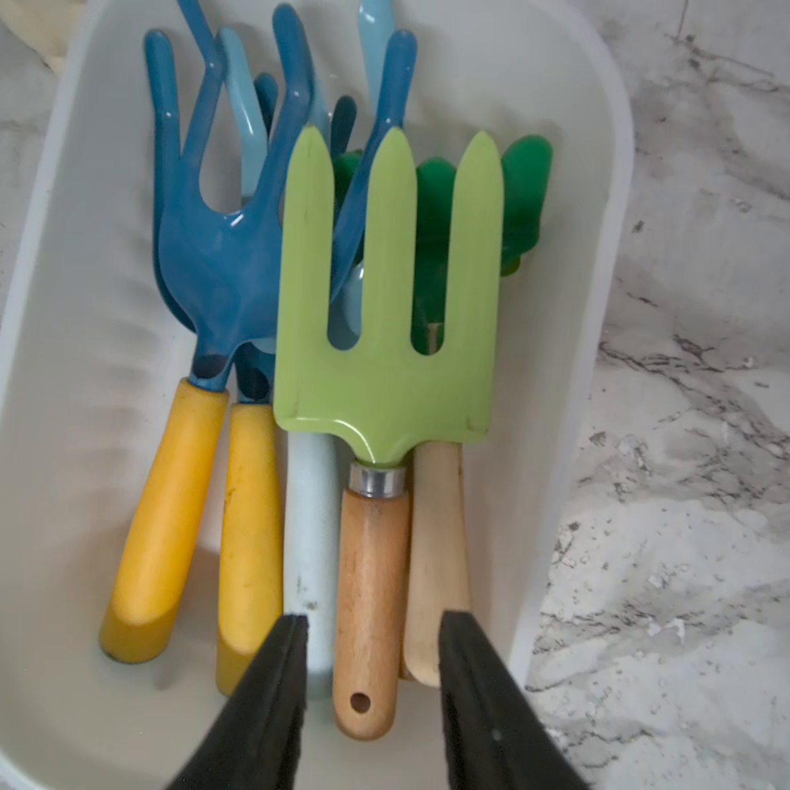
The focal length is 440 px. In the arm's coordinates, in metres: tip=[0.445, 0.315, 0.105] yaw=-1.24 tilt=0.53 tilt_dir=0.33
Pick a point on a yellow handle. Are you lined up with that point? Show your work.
Yellow handle: pixel (159, 547)
Going straight down, the gripper lands at: (364, 595)
Offset right in the picture ≈ -0.067 m
Offset up in the picture ≈ 0.006 m
Picture right, in the arm's axes = (cos(yaw), sin(yaw)) = (cos(-1.24), sin(-1.24)) = (0.325, -0.946)
Picture up, in the arm's axes = (-sin(yaw), cos(yaw)) = (0.946, 0.325)
Move = offset right × picture right + offset up × picture up = -0.067 × (0.325, -0.946) + 0.006 × (0.946, 0.325) = (-0.016, 0.065) m
New position = tip + move = (0.445, 0.315) + (-0.016, 0.065) = (0.429, 0.380) m
Distance to move = √((-0.016)² + 0.065²) = 0.067 m
Lined up (within 0.02 m)? 0.067 ≥ 0.02, so no
